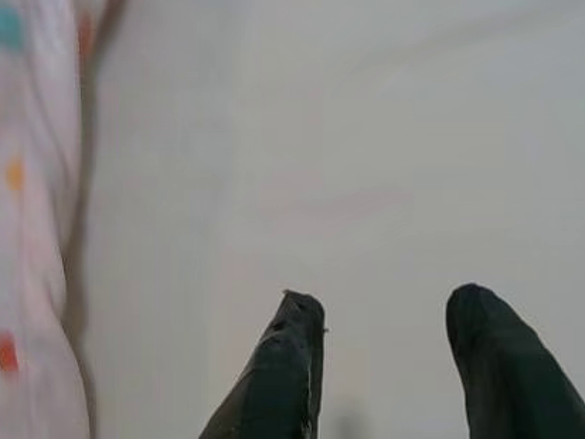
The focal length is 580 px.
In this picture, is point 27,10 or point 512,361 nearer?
point 512,361

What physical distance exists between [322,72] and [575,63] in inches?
5.55

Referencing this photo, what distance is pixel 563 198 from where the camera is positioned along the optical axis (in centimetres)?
26.2

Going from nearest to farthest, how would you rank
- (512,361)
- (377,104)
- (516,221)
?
(512,361) → (516,221) → (377,104)

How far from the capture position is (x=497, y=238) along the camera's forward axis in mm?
259

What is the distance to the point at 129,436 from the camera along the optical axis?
0.24m

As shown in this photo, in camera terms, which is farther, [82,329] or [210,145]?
[210,145]

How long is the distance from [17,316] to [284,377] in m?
0.19

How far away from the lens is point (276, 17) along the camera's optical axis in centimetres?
38.3

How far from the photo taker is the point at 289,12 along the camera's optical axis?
1.255ft

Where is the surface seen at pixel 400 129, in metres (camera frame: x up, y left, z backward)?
(0.048, -0.058, -0.308)

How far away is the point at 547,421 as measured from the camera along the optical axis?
0.07m

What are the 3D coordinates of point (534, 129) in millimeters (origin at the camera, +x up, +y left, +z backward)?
(46, -124, -288)

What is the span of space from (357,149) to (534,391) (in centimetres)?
24.3

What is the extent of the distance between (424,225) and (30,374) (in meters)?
0.18

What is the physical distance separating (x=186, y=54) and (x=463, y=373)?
0.33 metres

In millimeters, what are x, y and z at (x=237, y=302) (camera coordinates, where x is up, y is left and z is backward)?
(-40, 26, -270)

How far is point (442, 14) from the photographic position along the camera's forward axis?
0.35m

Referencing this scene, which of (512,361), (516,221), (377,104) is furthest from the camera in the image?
(377,104)

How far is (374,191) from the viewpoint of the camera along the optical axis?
28.9cm

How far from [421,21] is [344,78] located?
6.2 centimetres

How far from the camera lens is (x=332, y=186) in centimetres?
29.7

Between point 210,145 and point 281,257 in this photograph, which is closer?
point 281,257
